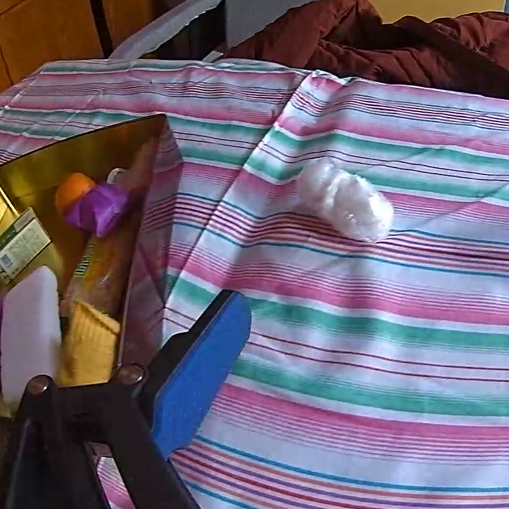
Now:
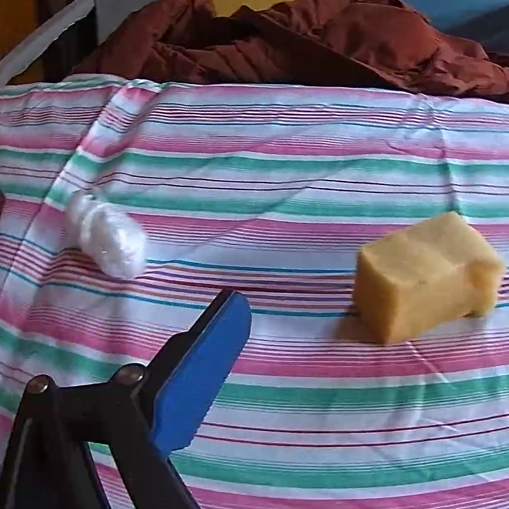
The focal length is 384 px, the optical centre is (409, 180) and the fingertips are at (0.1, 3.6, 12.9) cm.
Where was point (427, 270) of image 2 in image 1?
out of view
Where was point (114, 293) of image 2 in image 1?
[353, 255]
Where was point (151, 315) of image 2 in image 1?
[394, 275]
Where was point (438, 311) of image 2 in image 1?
out of view
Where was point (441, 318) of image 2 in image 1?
out of view
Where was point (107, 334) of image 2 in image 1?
[346, 292]
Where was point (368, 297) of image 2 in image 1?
out of view
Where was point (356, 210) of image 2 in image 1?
out of view
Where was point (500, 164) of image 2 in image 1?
out of view
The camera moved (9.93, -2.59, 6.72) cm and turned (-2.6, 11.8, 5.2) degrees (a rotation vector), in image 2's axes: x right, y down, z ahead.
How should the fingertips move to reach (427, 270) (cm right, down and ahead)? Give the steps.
Match in image 1: out of view, so can't triangulate
Depth ~ 18.9 cm
Right of the camera = (x - centre x) * depth / focal length = (427 - 409) * 18.9 / 384 = 0.9 cm
Down from the camera = (y - centre y) * depth / focal length = (270 - 180) * 18.9 / 384 = 4.4 cm
From the fingertips = (right, down, depth) - fingertips = (0.9, 4.4, 18.9) - (0.1, 3.6, 12.9) = (0.8, 0.8, 6.0) cm
Between the fingers? no
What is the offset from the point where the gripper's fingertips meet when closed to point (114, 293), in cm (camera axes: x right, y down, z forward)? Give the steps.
Match in image 1: (353, 255)
Lens distortion: too large to triangulate
Depth ~ 18.4 cm
Right of the camera ~ -18.9 cm
Down from the camera ~ 7.2 cm
From the fingertips = (right, down, depth) - fingertips = (-18.9, 7.2, 18.4) - (0.1, 3.6, 12.9) = (-19.0, 3.6, 5.5) cm
Between the fingers? no
